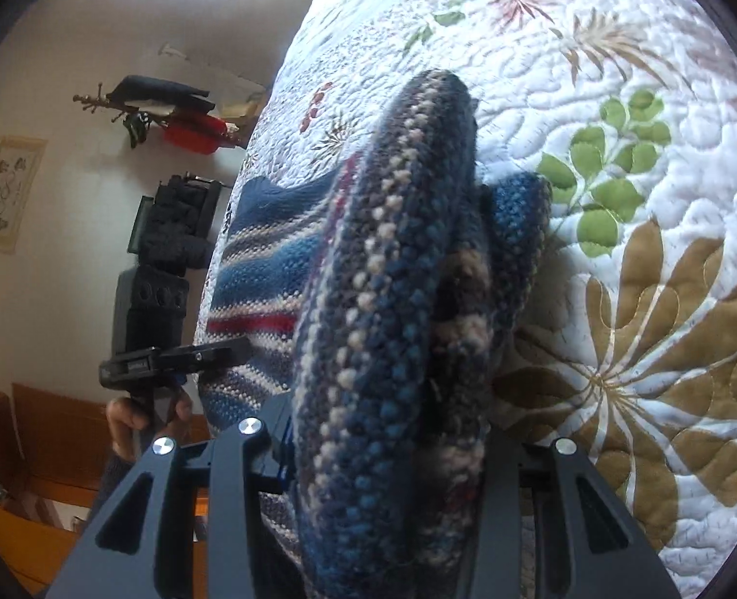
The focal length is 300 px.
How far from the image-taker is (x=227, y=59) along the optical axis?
1.661 metres

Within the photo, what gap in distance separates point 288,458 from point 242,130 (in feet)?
7.877

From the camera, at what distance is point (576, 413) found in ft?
0.312

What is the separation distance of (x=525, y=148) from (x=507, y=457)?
14.7 cm

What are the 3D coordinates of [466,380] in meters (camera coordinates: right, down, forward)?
(0.026, 0.021, 0.073)

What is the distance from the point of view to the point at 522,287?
3.84 inches

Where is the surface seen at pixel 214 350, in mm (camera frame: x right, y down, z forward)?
(-101, 34, 174)

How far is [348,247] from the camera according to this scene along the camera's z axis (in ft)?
0.245

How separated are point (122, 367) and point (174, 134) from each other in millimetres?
2176

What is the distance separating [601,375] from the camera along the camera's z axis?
0.090m

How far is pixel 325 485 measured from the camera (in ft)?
0.208

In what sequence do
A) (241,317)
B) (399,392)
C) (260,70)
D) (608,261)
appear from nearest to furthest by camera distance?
(399,392) < (608,261) < (241,317) < (260,70)

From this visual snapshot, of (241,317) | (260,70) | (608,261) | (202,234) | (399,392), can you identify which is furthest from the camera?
(260,70)

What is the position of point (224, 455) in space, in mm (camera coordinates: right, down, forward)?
(-40, 44, 67)

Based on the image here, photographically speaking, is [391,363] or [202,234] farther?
[202,234]

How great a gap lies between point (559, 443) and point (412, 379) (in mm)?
55

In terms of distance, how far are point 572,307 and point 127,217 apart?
7.974 ft

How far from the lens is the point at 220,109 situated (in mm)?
1865

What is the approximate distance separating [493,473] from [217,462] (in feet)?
0.242

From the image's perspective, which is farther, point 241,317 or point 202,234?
point 202,234

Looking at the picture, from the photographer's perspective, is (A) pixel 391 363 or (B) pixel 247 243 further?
(B) pixel 247 243

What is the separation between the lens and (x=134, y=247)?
1561 mm

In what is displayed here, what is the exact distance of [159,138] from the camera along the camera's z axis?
1.563 meters
